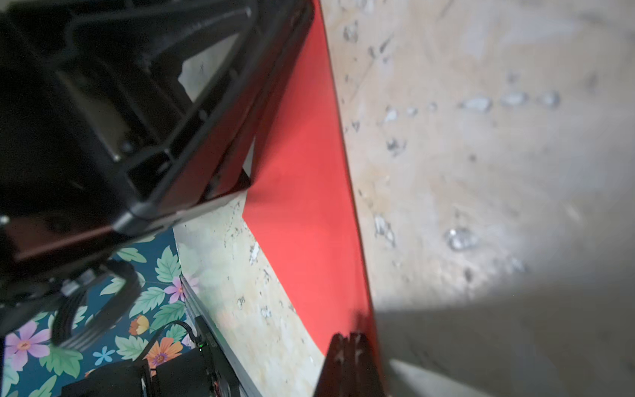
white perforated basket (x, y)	not found
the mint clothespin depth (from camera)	no mint clothespin in view
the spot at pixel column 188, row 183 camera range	9 cm
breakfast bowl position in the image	not in this picture
